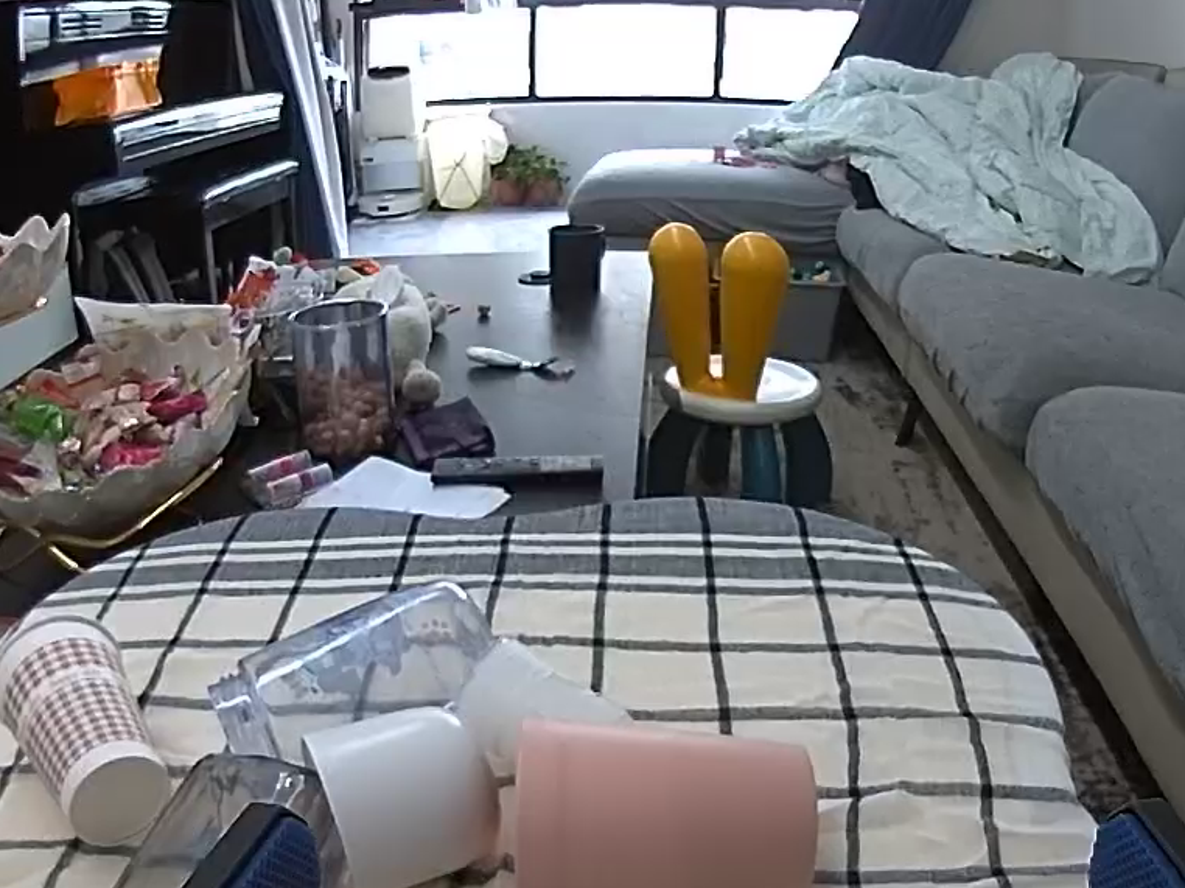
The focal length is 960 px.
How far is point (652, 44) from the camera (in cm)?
429.5
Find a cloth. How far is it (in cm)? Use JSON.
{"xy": [963, 156], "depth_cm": 227.5}
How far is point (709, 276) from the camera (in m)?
1.451
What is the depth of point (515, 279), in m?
1.563
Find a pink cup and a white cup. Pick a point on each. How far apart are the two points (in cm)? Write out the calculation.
Pink cup: at (625, 815), depth ≈ 31.9 cm
White cup: at (409, 787), depth ≈ 32.9 cm
Difference in the image plane ≈ 8.0 cm
Depth difference = 32.9 - 31.9 = 1.0 cm
Distance = √(difference in the image plane² + depth difference²) = √(8.0² + 1.0²) = 8.1 cm
